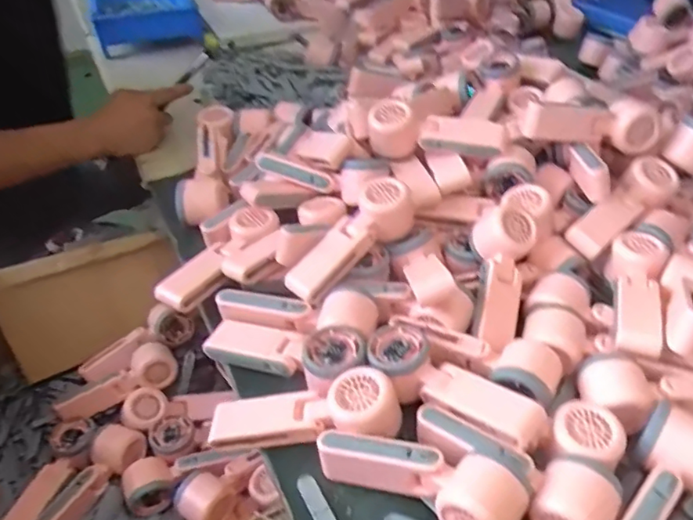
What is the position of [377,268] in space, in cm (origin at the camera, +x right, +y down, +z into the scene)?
(3.4, 0.9, 61.0)

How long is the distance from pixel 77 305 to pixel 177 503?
365 millimetres

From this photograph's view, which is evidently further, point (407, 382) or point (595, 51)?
point (595, 51)

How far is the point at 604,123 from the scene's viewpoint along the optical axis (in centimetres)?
64.3

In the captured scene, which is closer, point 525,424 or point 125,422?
point 525,424

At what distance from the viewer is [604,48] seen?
106.2 cm

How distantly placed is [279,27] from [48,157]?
58.2 centimetres

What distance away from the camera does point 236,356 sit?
0.552 metres

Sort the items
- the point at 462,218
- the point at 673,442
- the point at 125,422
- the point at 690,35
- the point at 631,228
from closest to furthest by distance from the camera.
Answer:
the point at 673,442 → the point at 631,228 → the point at 462,218 → the point at 125,422 → the point at 690,35

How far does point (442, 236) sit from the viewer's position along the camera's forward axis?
0.664 meters

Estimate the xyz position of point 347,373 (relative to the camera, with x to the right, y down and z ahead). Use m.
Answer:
(0.002, 0.099, 0.486)

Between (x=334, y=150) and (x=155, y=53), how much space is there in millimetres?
753

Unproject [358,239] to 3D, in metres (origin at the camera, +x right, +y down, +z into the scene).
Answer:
(0.014, -0.022, 0.590)

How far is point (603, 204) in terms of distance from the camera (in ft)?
1.989

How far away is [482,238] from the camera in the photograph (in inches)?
22.83

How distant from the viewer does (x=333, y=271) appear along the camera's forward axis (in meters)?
0.583

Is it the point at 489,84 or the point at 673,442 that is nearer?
the point at 673,442

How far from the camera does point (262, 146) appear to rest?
0.822 metres

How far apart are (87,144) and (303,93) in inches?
13.41

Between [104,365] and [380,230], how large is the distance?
0.485 m

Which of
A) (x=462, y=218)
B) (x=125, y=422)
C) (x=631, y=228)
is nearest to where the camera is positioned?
(x=631, y=228)

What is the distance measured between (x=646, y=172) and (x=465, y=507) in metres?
0.446

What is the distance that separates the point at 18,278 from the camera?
0.820m
